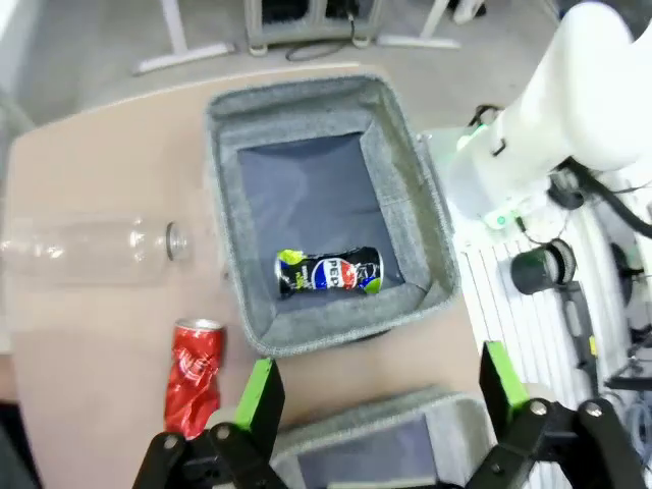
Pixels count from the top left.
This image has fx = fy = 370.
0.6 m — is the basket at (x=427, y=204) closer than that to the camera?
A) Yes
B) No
A

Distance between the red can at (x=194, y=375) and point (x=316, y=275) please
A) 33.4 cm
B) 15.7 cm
B

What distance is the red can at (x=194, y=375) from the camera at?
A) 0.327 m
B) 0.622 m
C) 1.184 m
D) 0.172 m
A

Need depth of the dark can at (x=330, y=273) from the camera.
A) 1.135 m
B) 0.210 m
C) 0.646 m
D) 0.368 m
D

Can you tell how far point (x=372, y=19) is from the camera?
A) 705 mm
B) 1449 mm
B

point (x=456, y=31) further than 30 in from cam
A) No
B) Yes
B

